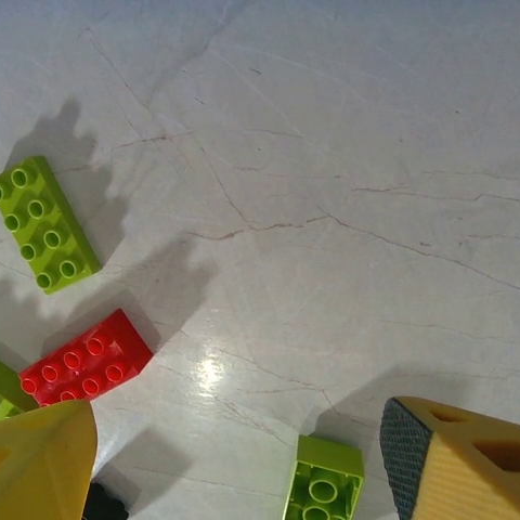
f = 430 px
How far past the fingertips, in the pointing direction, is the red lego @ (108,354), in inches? 3.9
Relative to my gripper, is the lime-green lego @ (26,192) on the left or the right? left
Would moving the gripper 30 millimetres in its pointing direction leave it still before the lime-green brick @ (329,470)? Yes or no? Yes.
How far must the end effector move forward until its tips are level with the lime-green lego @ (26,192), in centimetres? 13.0
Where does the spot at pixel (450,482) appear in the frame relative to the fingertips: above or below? Below.
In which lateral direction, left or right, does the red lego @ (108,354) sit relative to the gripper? left
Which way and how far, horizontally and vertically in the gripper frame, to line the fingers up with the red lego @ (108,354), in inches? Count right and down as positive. -2.5, 2.4
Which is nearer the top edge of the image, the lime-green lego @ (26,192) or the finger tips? The lime-green lego @ (26,192).
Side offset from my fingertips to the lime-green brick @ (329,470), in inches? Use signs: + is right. 1.8
